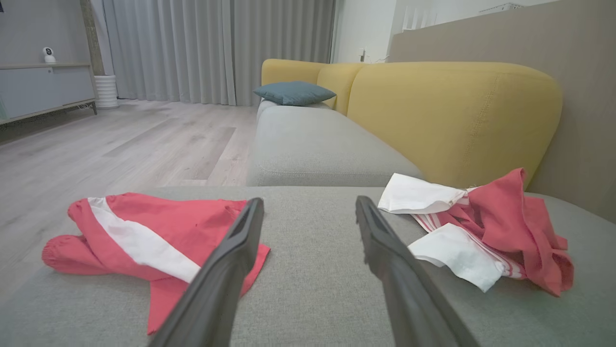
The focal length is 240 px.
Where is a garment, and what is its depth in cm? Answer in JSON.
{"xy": [150, 239], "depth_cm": 25.9}
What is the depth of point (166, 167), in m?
1.387
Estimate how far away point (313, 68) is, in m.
2.698
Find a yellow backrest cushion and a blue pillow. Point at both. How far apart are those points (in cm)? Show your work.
Yellow backrest cushion: pixel (465, 116), depth ≈ 65.7 cm
Blue pillow: pixel (296, 93), depth ≈ 167.3 cm
Offset across the image ≈ 69.9 cm
Depth offset = 167.3 - 65.7 = 101.6 cm
Total distance = √(offset across the image² + depth offset²) = √(69.9² + 101.6²) = 123.3 cm
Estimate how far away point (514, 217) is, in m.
0.278
